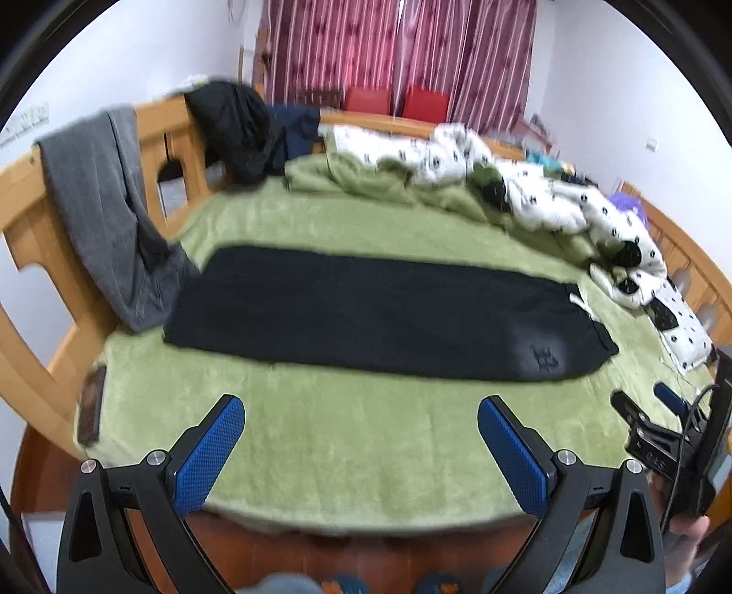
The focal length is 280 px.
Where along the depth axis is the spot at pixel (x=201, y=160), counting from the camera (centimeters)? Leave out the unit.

65.9

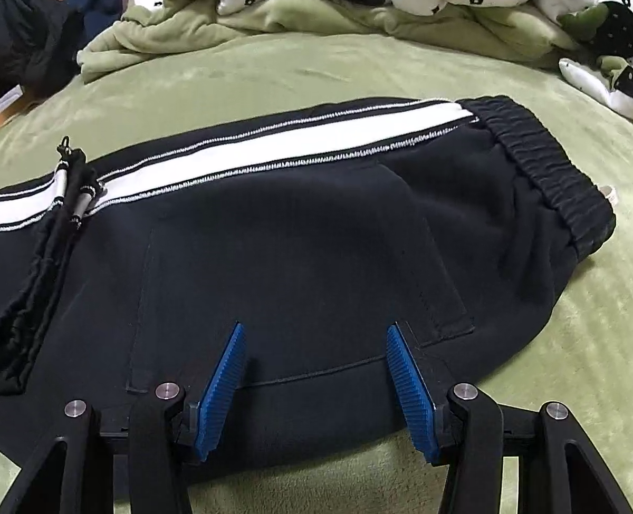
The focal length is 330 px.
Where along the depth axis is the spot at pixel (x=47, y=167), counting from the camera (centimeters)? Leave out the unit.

31.4

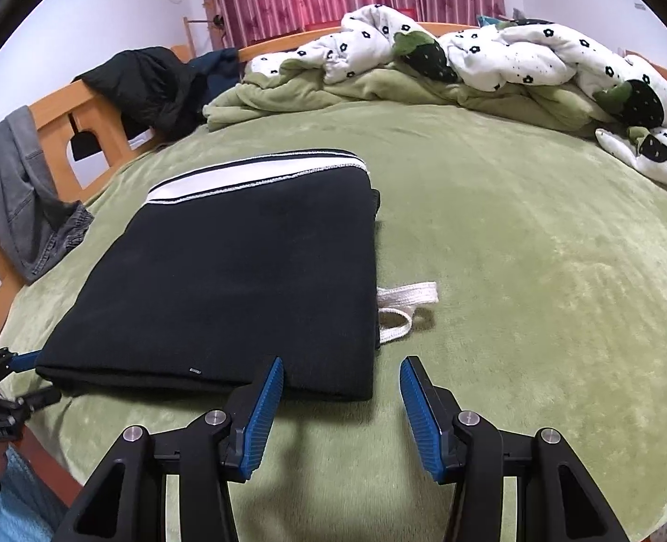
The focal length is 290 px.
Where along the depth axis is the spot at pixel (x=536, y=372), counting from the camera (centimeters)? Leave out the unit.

13.8

